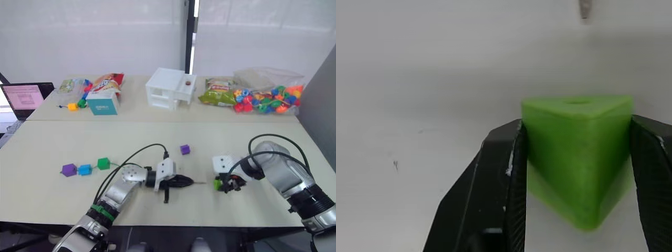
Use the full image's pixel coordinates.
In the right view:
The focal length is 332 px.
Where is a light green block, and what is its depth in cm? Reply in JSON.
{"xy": [578, 150], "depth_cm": 7.9}
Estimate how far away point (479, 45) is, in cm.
10.0
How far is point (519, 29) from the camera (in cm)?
9.8
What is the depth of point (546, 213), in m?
0.101
